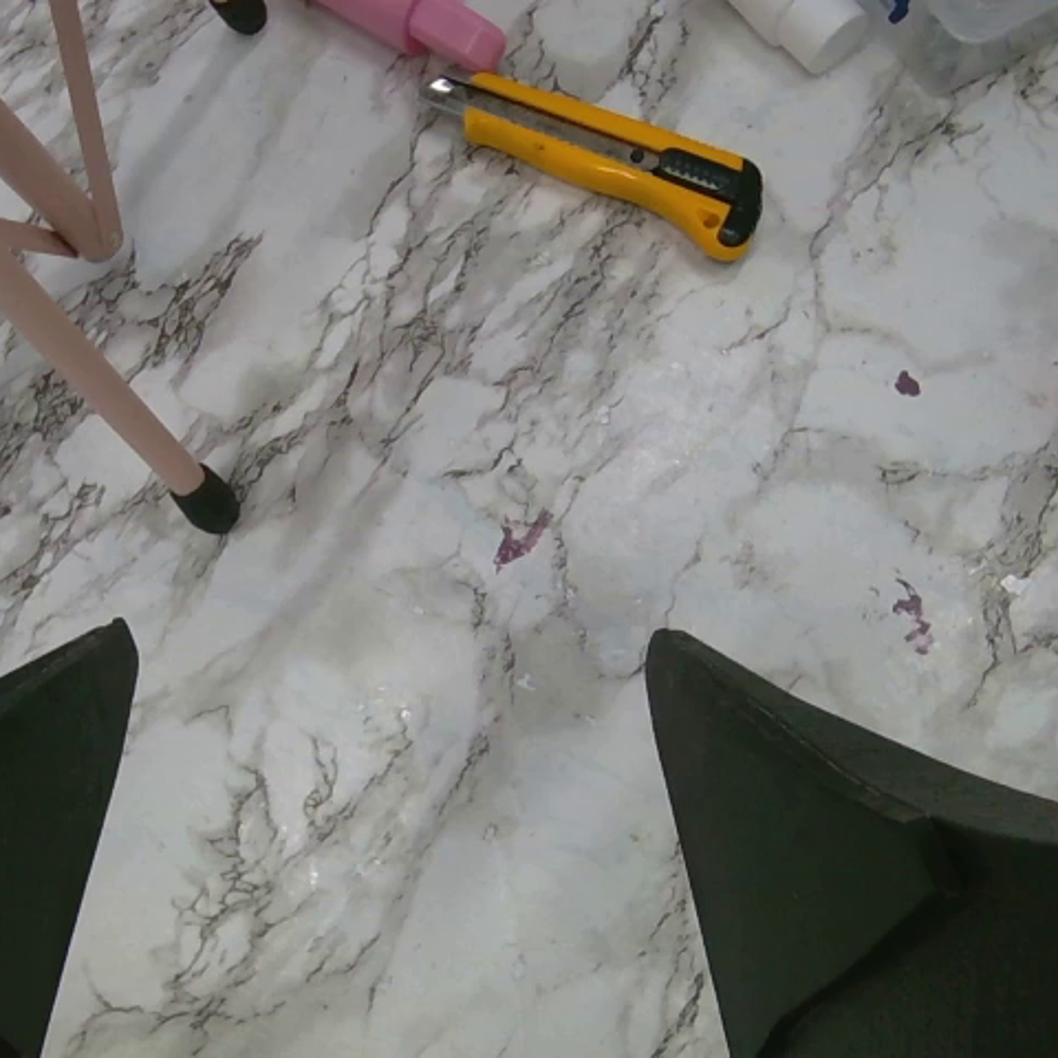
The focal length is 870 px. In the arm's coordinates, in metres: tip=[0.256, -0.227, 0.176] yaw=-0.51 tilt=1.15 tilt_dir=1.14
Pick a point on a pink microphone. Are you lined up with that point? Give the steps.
Pink microphone: at (417, 34)
Where the gripper would land if lowered straight down: (487, 715)
Gap right in the image ≈ -0.020 m
Gap up in the image ≈ 0.268 m
Image right, in the arm's axes = (cos(yaw), sin(yaw)) = (cos(-0.51), sin(-0.51)) = (0.873, -0.488)
Image up, in the arm's axes = (-sin(yaw), cos(yaw)) = (0.488, 0.873)
Move = gap right · image right + gap up · image up = -0.020 · (0.873, -0.488) + 0.268 · (0.488, 0.873) = (0.113, 0.244) m
Target = tip + move = (0.256, -0.227) + (0.113, 0.244) = (0.369, 0.017) m
Length of the move = √(0.113² + 0.244²) = 0.269 m
Lined up (within 0.02 m)? 0.269 ≥ 0.02, so no
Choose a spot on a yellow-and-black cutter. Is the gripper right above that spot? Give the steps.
Yellow-and-black cutter: at (708, 188)
Where the gripper would land if lowered straight down: (487, 715)
Gap right in the image ≈ 0.086 m
Gap up in the image ≈ 0.186 m
Image right, in the arm's axes = (cos(yaw), sin(yaw)) = (cos(-0.51), sin(-0.51)) = (0.873, -0.488)
Image up, in the arm's axes = (-sin(yaw), cos(yaw)) = (0.488, 0.873)
Move = gap right · image right + gap up · image up = 0.086 · (0.873, -0.488) + 0.186 · (0.488, 0.873) = (0.166, 0.120) m
Target = tip + move = (0.256, -0.227) + (0.166, 0.120) = (0.422, -0.107) m
Length of the move = √(0.166² + 0.120²) = 0.205 m
Lined up (within 0.02 m)? 0.205 ≥ 0.02, so no
